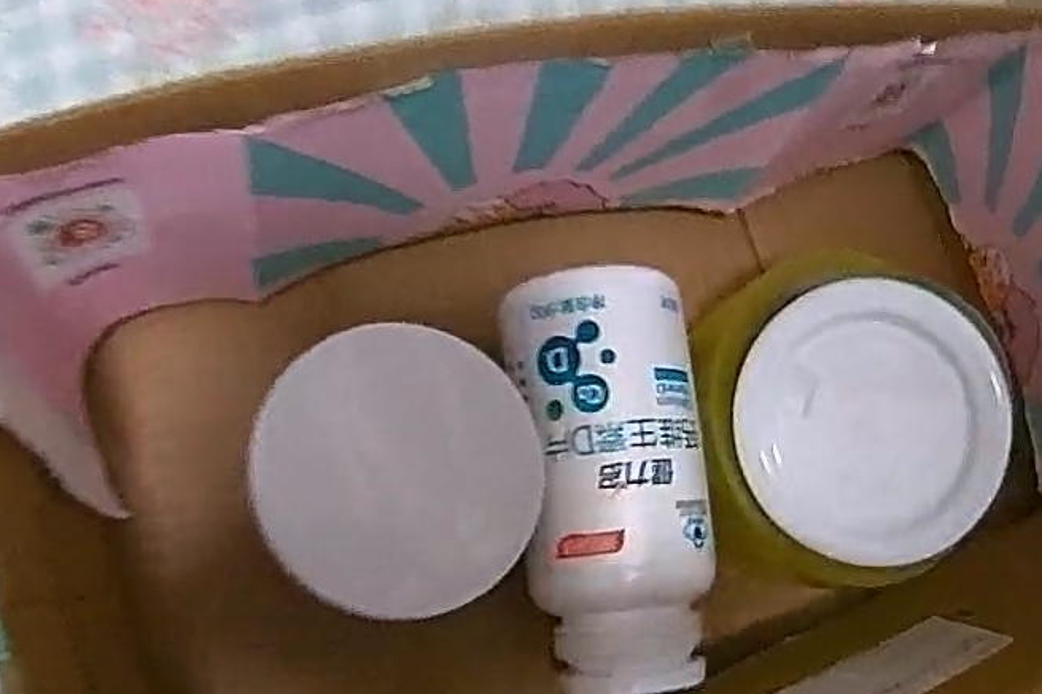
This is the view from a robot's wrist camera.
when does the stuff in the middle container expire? Can't tell from the photo.
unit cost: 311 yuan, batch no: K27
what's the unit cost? 311 yuan
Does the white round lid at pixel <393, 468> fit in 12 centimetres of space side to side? yep
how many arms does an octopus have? Eight
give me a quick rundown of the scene An open cardboard box with a torn pink and teal printed edge holds three containers. A plain white round top is on the left, a white bottle with Chinese text lies in the middle, and a yellow-green container with a white round top is on the right. A bit of pale checked fabric shows at the top left.
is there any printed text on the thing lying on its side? Yes, it has Chinese characters printed on it.
